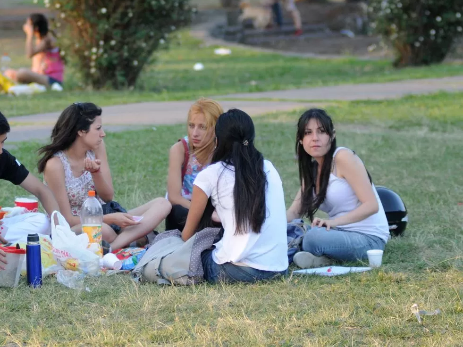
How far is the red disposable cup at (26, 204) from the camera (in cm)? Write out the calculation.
Edges: (14, 202), (38, 205)
Actual size across the line of sight ≈ 16.7 cm
Size in the image = √((38 − 14)² + (205 − 202)²) = 24 px
Focal length ≈ 1830 px
Distance from the camera = focal length × actual size / size in the image = 1830 × 16.7 / 24 = 1273.4 cm
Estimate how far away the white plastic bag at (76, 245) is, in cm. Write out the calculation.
Edges: (54, 211), (91, 275)
Actual size across the line of sight ≈ 44.0 cm
Size in the image = √((91 − 54)² + (275 − 211)²) = 74 px
Distance from the camera = focal length × actual size / size in the image = 1830 × 44.0 / 74 = 1088.1 cm
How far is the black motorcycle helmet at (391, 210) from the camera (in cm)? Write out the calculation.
Edges: (384, 186), (400, 235)
Actual size across the line of sight ≈ 34.9 cm
Size in the image = √((400 − 384)² + (235 − 186)²) = 52 px
Distance from the camera = focal length × actual size / size in the image = 1830 × 34.9 / 52 = 1228.2 cm
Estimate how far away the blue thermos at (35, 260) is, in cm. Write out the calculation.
Edges: (32, 233), (35, 287)
Actual size across the line of sight ≈ 30.1 cm
Size in the image = √((35 − 32)² + (287 − 233)²) = 54 px
Distance from the camera = focal length × actual size / size in the image = 1830 × 30.1 / 54 = 1020.1 cm
